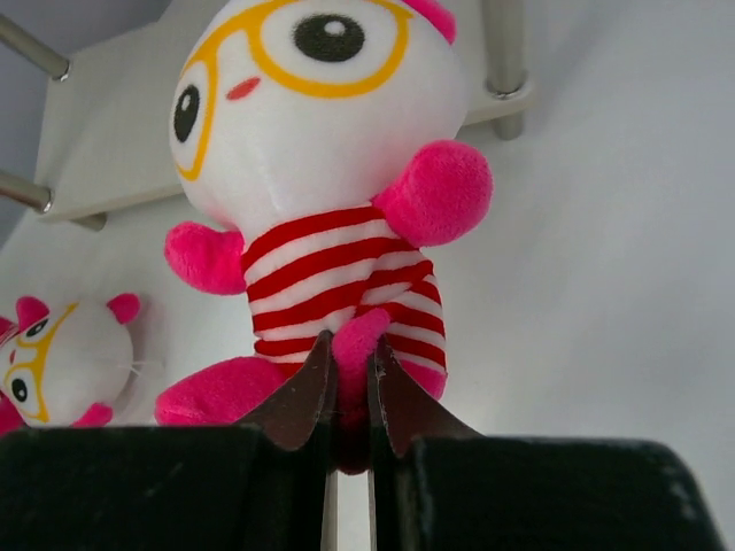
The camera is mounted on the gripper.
Question: At what distance from the camera does the point at (530,350) appear, in centimetres? No need to be exact.
Answer: 34

Question: Nearer to camera: the point at (348,365), or the point at (552,218)?
Answer: point at (348,365)

Question: Report the point-to-point distance between the point at (632,94) and the point at (578,80). [centimetres] No need to be exact.
Answer: 4

Question: Checking: how far is the point at (377,195) from my camera right now, in centimetres? No need to be exact.
Answer: 15

Question: Judging from the image, how far is the point at (552,218) from the point at (541,372), in centimetres? No need to be exact.
Answer: 12

Question: How far is the point at (377,195) away from the point at (348,365), in centimetres? No need to be exact.
Answer: 6

